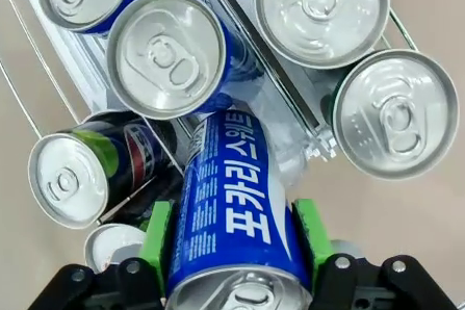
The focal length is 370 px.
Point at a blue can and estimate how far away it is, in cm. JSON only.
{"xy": [238, 278], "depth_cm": 9.8}
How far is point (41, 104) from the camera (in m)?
0.316
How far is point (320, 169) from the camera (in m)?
0.286
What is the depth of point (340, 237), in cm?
29.0
